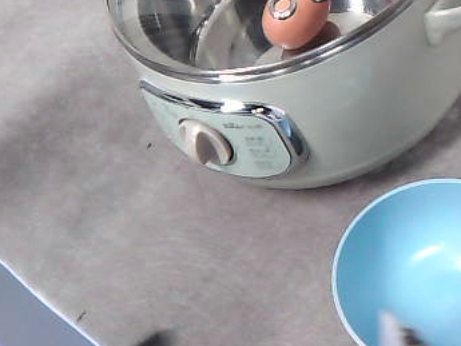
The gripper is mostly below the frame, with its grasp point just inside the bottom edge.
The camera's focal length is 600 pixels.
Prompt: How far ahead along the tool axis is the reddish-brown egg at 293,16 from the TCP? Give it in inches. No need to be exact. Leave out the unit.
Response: 13

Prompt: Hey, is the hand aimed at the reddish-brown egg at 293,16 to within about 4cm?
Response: no

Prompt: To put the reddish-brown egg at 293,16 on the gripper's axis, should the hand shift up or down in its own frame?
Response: up

